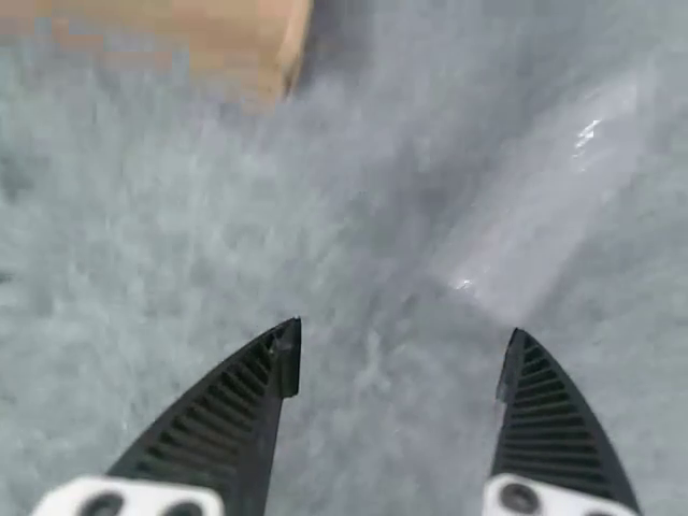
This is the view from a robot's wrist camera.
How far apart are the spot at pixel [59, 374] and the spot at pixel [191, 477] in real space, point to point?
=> Just about 0.155 meters.
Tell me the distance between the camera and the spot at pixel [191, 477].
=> Somewhere near 0.080 meters.
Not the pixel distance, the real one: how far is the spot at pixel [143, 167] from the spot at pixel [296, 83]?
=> ~0.071 meters
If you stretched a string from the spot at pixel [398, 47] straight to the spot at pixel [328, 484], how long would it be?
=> It's about 0.194 meters.
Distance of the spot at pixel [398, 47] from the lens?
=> I'd say 0.205 meters.
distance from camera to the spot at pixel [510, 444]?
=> Estimated at 0.091 meters.
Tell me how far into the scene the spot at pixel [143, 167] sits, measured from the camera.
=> Its depth is about 0.198 meters.
